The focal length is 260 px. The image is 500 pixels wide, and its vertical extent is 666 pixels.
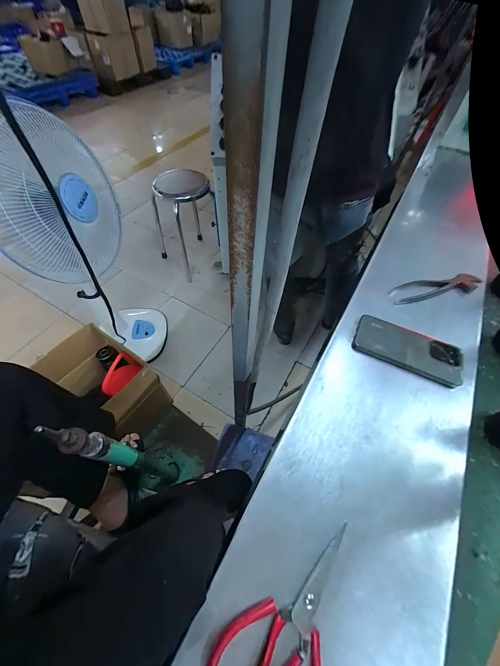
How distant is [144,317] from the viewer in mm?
1377

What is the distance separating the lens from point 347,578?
287 mm

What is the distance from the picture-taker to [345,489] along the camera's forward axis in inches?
13.19

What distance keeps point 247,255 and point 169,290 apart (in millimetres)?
1403

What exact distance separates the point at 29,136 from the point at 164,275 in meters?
0.92

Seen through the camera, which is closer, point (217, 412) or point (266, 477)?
point (266, 477)

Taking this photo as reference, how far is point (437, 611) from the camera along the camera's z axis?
0.888 feet

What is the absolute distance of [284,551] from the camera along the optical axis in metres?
0.30

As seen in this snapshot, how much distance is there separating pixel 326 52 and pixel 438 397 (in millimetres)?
441

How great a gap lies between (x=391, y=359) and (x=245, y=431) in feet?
1.92

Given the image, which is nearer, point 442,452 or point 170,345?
point 442,452

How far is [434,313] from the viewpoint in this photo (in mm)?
500

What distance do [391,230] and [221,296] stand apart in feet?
3.37

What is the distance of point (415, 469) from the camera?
1.134 feet

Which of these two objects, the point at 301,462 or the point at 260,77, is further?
the point at 301,462

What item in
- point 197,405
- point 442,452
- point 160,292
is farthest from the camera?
point 160,292

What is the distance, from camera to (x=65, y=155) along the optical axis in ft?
2.62

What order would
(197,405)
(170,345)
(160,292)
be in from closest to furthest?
(197,405), (170,345), (160,292)

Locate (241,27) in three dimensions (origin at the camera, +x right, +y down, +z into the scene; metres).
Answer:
(-0.004, -0.151, 0.127)

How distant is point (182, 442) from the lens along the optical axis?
3.572ft

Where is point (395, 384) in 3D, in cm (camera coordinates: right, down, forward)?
(23.2, 8.3, 41.0)

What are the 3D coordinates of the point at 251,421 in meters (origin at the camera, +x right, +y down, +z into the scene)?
(0.008, 0.379, 1.097)

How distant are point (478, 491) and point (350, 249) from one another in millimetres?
803
